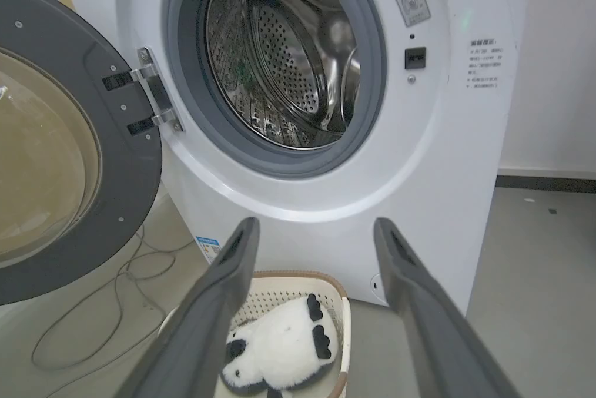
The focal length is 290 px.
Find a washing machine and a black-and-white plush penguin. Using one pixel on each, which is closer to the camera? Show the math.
Washing machine: at (308, 110), depth: about 79.9 cm
Black-and-white plush penguin: at (282, 346), depth: about 46.3 cm
Compare the depths: 46.3 < 79.9
Closer: black-and-white plush penguin
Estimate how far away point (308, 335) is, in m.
0.47
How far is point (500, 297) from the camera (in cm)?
58.7
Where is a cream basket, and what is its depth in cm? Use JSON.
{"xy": [277, 286], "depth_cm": 55.9}
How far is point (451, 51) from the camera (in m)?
0.29
